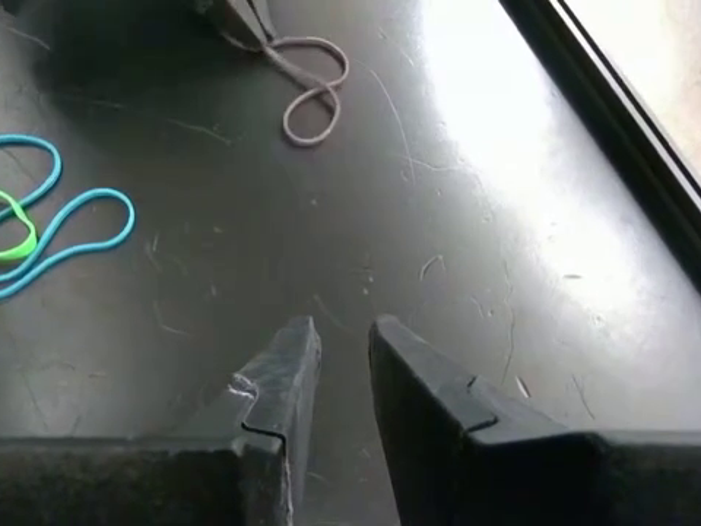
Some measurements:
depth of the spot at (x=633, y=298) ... 28.0 cm.
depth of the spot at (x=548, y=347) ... 25.3 cm.
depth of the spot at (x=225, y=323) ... 20.2 cm.
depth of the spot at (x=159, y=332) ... 19.3 cm.
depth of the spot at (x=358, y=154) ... 25.7 cm.
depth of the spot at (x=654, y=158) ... 31.8 cm.
